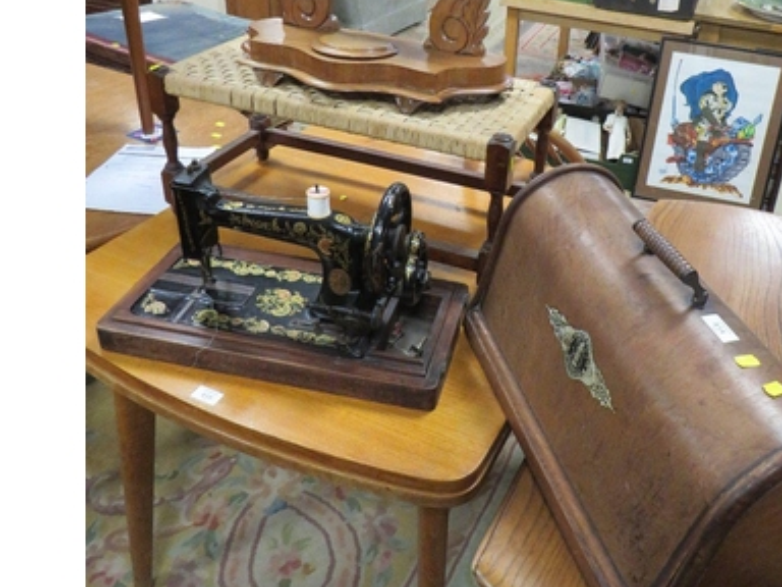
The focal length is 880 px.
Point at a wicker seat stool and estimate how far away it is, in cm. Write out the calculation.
Location: (363, 119)
Edge pixels: (151, 90), (542, 159)
Size in pixels = sqrt((542 - 151)**2 + (159 - 90)**2) = 397 px
True size ~ 58.0 cm
Distance = focal length * true size / size in pixels = 880 * 58.0 / 397 = 128.6 cm
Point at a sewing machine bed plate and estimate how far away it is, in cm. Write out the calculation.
Location: (282, 329)
Edge pixels: (119, 304), (449, 353)
Size in pixels = sqrt((449 - 119)**2 + (353 - 304)**2) = 334 px
True size ~ 42.7 cm
Distance = focal length * true size / size in pixels = 880 * 42.7 / 334 = 112.5 cm
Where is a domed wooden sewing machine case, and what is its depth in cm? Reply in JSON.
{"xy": [650, 414], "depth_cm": 85.5}
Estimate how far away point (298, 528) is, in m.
1.550
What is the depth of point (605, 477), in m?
0.896
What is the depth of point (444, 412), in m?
1.072
